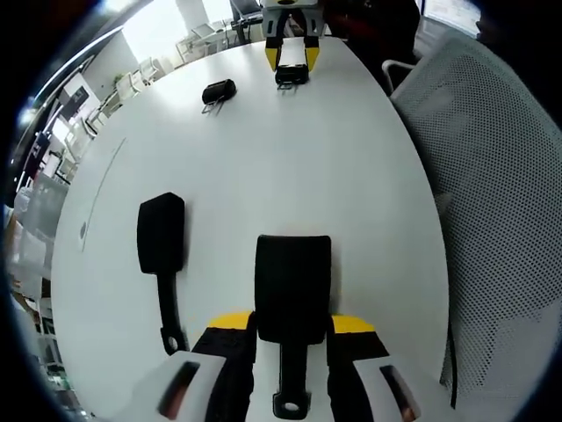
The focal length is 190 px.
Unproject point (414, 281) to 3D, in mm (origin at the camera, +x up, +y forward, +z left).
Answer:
(-47, 123, -101)

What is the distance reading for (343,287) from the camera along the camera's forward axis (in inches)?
5.11

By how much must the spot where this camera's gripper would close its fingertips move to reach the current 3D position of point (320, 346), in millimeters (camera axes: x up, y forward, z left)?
(-33, 1, -19)

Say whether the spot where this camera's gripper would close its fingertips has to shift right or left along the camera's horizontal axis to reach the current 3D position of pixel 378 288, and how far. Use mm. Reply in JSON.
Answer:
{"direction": "right", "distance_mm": 64}

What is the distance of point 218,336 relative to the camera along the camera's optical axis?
7.1 centimetres

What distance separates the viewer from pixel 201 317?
0.13 m

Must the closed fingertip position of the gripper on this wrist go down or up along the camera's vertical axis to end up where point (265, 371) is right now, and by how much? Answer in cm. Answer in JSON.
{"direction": "down", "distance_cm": 5.7}

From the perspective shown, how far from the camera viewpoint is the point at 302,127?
0.616ft

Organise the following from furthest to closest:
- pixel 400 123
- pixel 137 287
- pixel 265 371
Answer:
pixel 400 123 > pixel 137 287 > pixel 265 371

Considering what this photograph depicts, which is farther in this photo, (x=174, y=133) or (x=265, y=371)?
(x=174, y=133)

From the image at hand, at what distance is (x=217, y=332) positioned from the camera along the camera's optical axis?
0.241 ft

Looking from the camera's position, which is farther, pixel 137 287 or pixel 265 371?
pixel 137 287

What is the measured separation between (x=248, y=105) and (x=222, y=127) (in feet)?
0.17

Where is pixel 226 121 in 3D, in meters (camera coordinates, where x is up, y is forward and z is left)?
(0.136, 0.209, 0.084)

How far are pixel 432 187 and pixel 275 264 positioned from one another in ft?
0.64

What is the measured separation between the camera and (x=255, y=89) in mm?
233

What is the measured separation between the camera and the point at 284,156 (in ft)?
0.58

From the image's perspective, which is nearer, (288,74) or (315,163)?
(315,163)

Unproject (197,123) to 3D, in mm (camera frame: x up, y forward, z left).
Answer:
(148, 219, 136)

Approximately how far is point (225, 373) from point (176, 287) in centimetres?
12.7

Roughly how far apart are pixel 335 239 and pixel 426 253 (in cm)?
8.4

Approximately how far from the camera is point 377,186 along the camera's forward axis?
0.15m

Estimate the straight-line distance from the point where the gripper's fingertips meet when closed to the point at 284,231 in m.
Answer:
0.06

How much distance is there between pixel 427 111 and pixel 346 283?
0.24 meters

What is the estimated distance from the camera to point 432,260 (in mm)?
125

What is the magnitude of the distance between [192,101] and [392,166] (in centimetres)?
33.9

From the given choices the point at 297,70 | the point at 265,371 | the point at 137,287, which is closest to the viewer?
the point at 265,371
